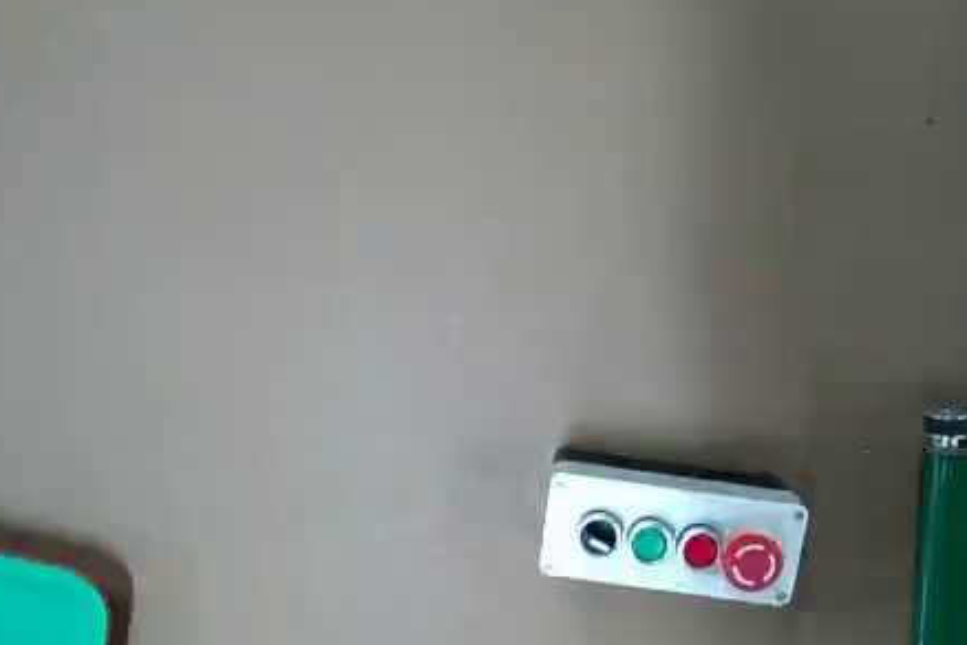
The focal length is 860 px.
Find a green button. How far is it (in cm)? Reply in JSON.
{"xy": [650, 542], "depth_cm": 55.4}
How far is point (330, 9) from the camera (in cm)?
56.0
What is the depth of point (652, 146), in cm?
57.7
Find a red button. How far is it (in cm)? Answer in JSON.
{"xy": [753, 559], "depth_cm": 54.4}
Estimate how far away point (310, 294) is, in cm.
59.9
